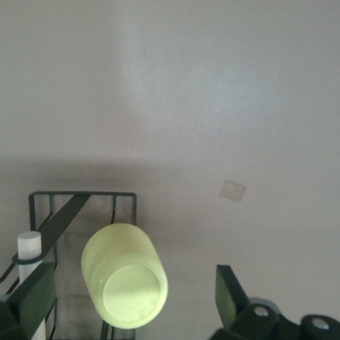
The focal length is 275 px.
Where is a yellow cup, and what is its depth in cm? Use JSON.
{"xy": [126, 273], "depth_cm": 20.2}
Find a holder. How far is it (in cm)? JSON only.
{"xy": [80, 202], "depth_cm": 30.3}
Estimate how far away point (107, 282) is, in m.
0.200
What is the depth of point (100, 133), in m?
0.329
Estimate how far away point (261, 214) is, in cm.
35.3
